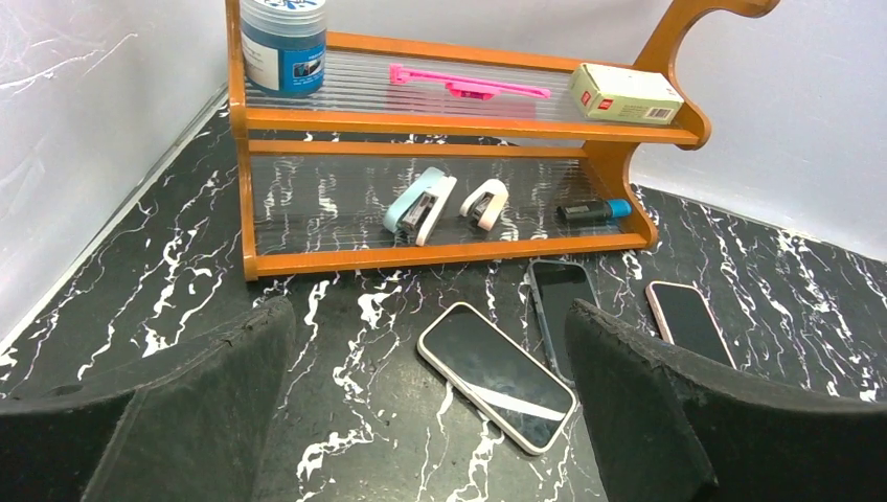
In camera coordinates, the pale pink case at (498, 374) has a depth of 42.1cm.
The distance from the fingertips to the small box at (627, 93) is 41.1cm.
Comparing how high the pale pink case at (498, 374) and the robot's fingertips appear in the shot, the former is lower.
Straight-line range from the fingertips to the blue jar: 28.2cm.
